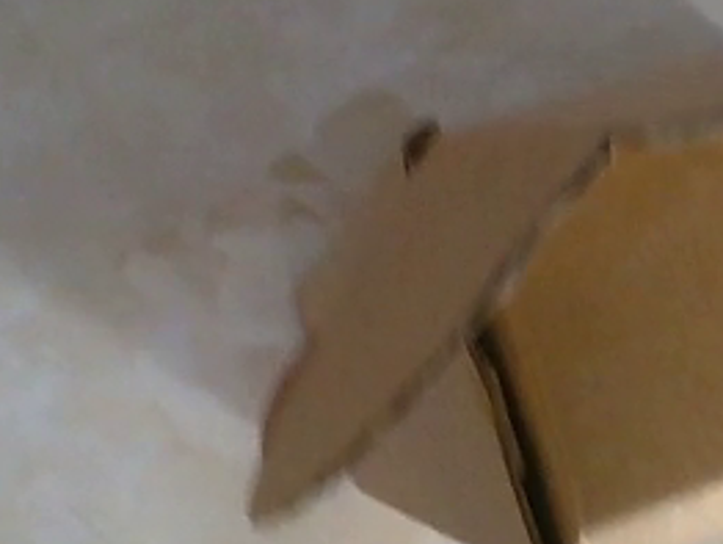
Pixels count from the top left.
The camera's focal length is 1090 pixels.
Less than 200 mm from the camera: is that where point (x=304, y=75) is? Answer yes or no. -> No.
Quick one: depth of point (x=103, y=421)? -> The depth of point (x=103, y=421) is 263 mm.
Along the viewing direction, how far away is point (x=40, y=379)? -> From the viewpoint of this photo, point (x=40, y=379) is 262 mm away.
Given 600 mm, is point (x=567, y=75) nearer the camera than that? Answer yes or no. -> Yes.
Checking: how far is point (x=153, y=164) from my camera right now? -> Point (x=153, y=164) sits 271 mm from the camera.
